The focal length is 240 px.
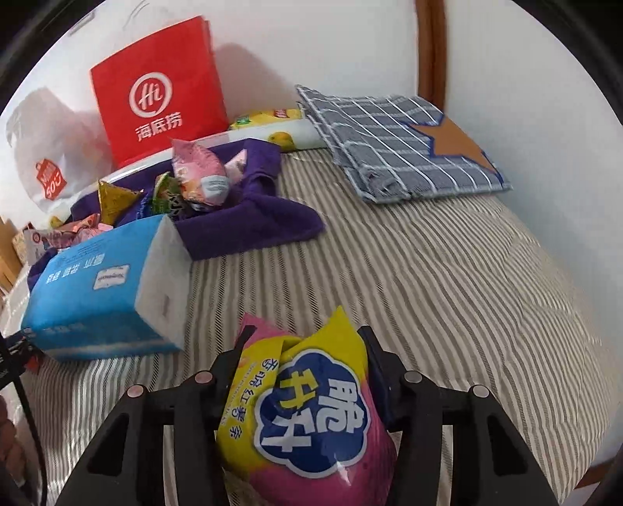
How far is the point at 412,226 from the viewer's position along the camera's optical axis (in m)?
0.21

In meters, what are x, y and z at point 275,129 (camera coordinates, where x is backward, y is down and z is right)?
(-0.321, -0.218, -0.048)

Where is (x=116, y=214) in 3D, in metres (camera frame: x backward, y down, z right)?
(-0.242, -0.076, -0.259)

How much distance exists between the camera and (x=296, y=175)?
28.7 centimetres

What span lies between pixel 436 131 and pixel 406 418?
16.17 inches

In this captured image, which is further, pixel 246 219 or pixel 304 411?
pixel 246 219

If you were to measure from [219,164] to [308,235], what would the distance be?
105mm

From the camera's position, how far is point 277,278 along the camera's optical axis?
0.17 meters

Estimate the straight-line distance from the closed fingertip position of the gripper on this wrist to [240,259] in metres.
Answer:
0.09

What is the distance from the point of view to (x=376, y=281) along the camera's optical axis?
0.17 metres

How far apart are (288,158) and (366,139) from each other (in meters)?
0.12

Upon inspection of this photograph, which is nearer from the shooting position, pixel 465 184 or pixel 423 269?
pixel 423 269

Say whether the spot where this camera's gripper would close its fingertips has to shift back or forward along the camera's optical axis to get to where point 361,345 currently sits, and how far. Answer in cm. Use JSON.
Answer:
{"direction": "back", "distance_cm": 3.9}

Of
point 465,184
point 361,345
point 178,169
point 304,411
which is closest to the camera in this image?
point 304,411

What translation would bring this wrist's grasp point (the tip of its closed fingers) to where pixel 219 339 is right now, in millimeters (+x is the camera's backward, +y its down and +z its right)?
(-11, 7, -57)

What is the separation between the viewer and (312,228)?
0.20 m

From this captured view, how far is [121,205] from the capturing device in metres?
0.25

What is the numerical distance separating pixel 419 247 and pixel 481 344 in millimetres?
98

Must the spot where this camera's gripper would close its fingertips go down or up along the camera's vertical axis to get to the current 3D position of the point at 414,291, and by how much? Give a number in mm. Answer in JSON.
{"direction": "up", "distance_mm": 22}

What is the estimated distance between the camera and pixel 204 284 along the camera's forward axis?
0.17 meters

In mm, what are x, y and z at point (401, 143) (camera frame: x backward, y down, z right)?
(-280, -177, 131)

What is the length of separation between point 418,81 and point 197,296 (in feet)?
2.10

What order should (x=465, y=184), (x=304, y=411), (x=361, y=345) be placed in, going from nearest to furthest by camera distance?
(x=304, y=411), (x=361, y=345), (x=465, y=184)

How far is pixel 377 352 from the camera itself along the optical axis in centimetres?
8.9

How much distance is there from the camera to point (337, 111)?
0.910ft

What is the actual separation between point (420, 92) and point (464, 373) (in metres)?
0.61

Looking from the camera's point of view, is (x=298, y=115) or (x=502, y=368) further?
(x=298, y=115)
